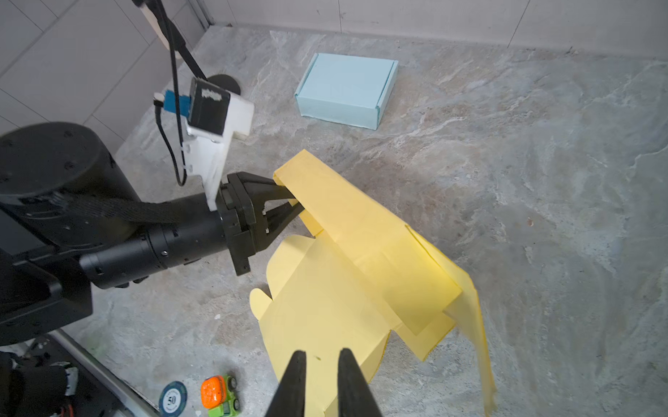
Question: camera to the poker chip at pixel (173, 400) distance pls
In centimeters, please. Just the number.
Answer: 29.6

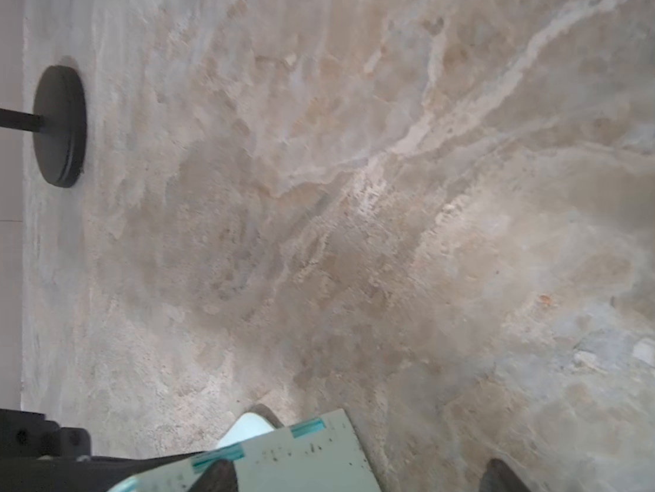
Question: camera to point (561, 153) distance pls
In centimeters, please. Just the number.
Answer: 12.9

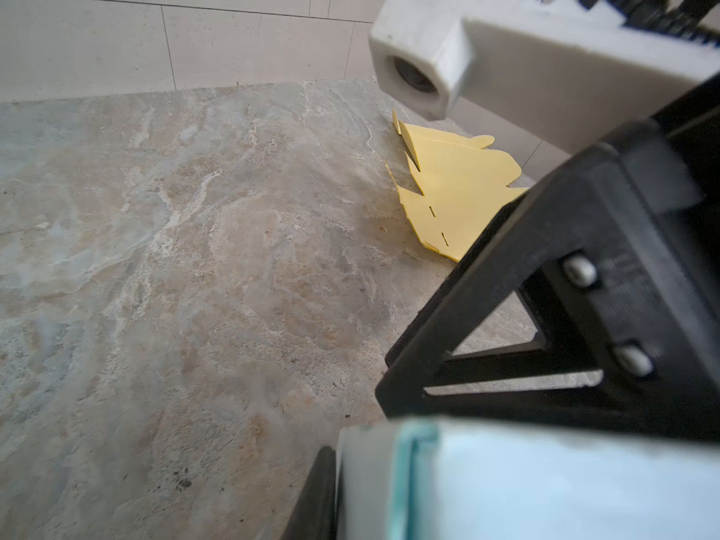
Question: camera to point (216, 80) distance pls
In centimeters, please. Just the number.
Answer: 44.5

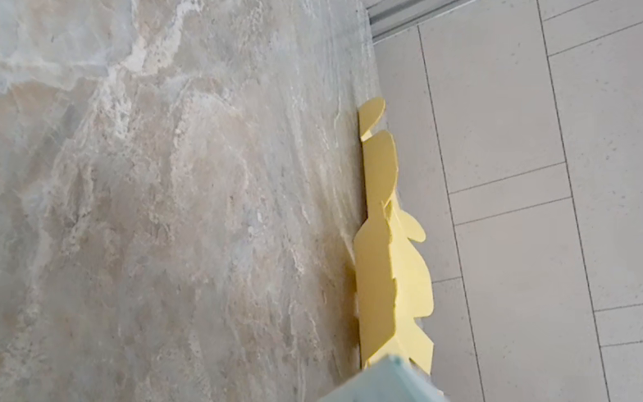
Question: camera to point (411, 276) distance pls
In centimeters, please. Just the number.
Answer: 59.6

